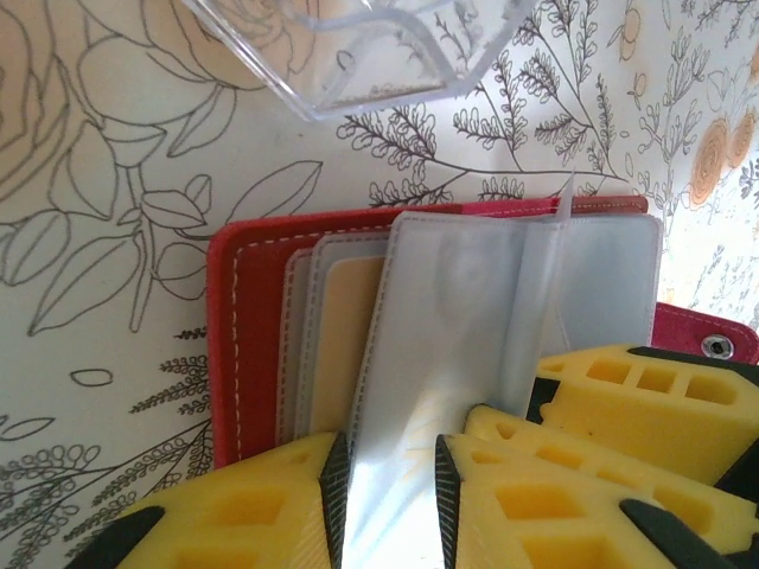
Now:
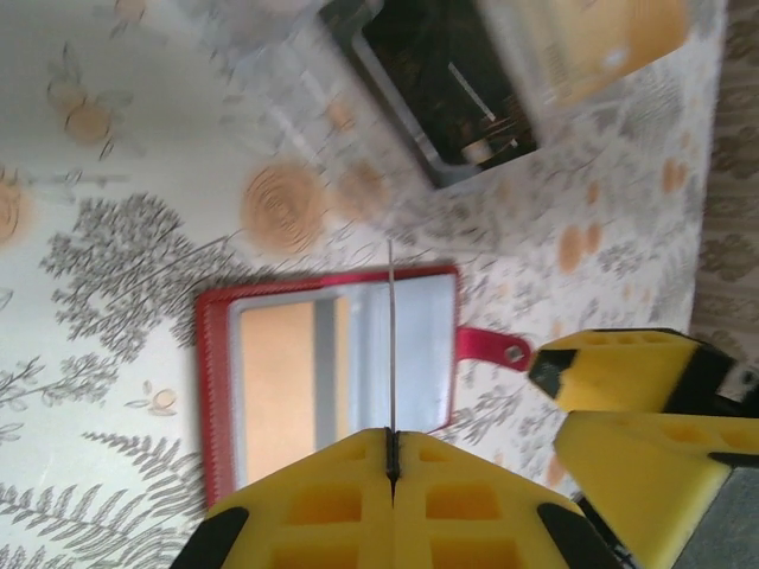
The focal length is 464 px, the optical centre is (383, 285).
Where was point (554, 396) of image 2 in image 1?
moved
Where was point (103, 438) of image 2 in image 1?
out of view
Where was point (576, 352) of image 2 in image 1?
moved
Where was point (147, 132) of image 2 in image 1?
out of view
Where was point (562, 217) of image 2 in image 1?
[712, 100]
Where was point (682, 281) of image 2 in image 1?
out of view
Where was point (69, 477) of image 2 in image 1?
out of view
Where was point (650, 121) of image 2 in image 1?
out of view
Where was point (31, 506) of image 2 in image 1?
out of view
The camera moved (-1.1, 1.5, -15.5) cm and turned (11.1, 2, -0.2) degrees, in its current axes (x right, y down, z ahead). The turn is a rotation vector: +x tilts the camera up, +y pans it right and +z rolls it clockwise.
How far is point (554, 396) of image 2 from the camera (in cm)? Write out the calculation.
In image 1: it moved, so can't triangulate
Estimated depth ≈ 18.9 cm
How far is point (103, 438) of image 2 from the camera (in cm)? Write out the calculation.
In image 1: out of view, so can't triangulate
Estimated depth ≈ 16.7 cm
